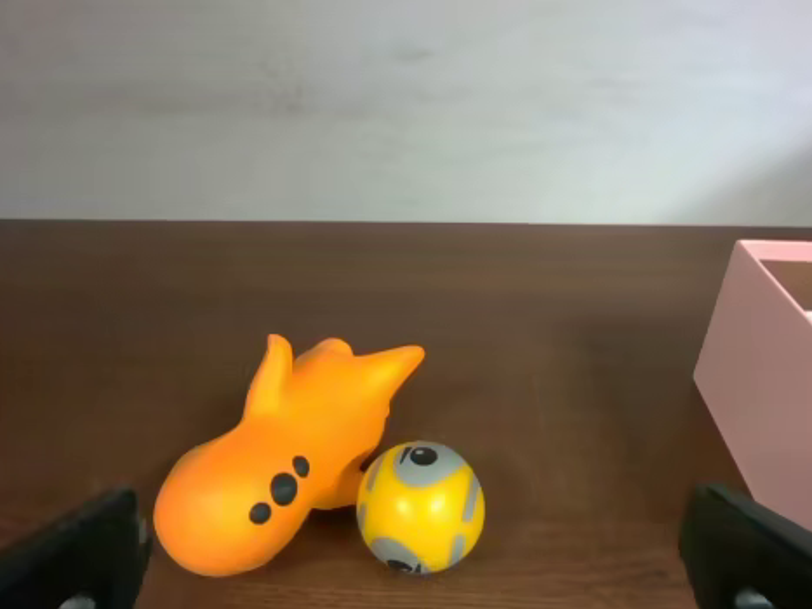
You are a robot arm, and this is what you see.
**Question:** If the box drawn around the orange toy @ <275, 470> is expanded until it covers the yellow toy @ <419, 503> too, which vertical edge of the box stays where it was, the right or left one? Answer in JSON.
**Answer:** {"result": "left"}

**Question:** Starting at the middle of the photo, does the path to the orange toy @ <275, 470> head away from or towards the left border? Answer in JSON.
**Answer:** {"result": "towards"}

